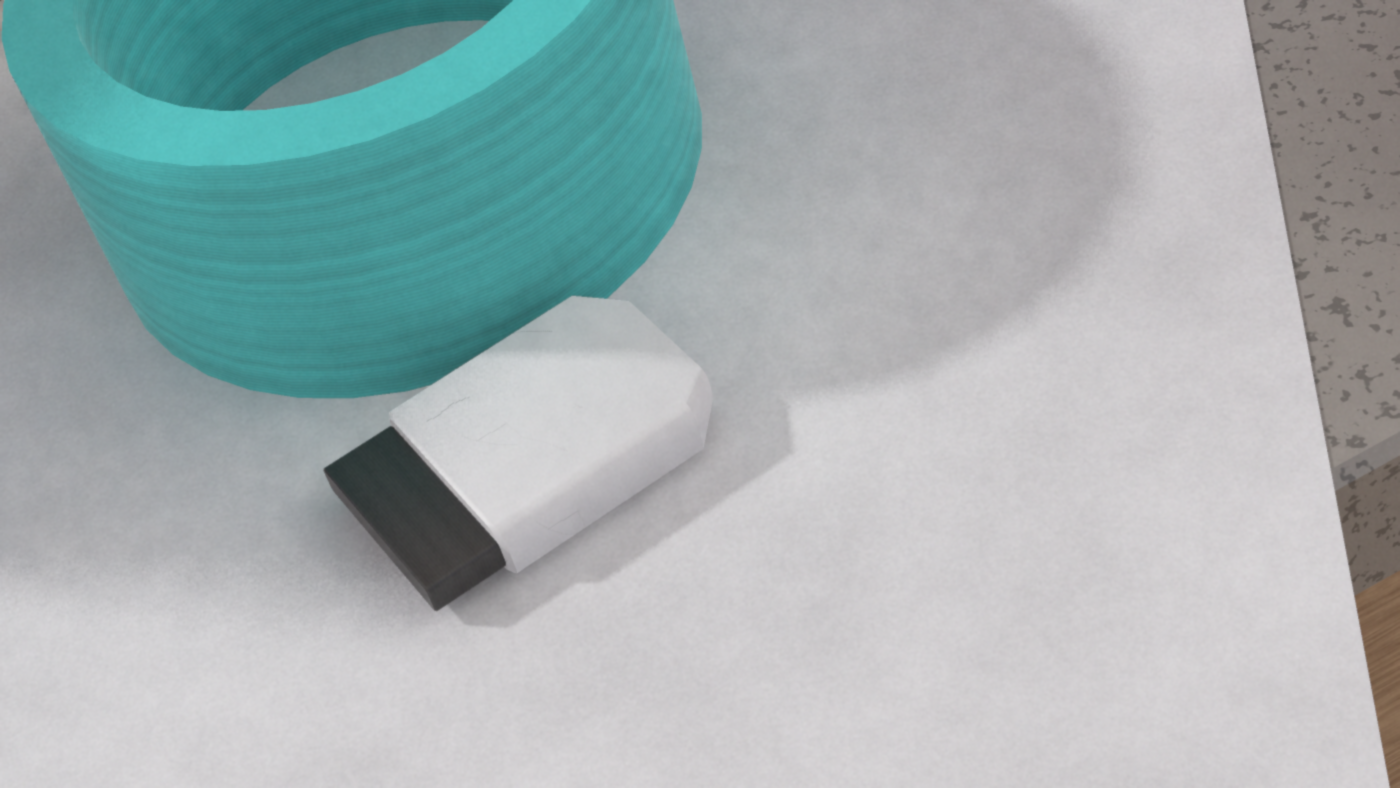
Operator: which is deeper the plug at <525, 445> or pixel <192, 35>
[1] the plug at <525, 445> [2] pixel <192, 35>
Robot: [2] pixel <192, 35>
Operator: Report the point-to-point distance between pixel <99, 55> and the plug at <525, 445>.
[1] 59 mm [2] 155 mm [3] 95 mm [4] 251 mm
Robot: [3] 95 mm
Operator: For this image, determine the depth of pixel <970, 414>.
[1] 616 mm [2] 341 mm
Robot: [2] 341 mm
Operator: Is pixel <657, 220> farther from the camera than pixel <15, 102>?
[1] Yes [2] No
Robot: [2] No
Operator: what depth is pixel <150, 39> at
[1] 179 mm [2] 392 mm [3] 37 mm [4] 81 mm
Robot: [2] 392 mm
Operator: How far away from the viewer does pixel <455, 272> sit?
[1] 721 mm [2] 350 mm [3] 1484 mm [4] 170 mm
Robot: [2] 350 mm
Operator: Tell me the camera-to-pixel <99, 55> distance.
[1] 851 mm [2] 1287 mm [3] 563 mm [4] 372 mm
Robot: [4] 372 mm
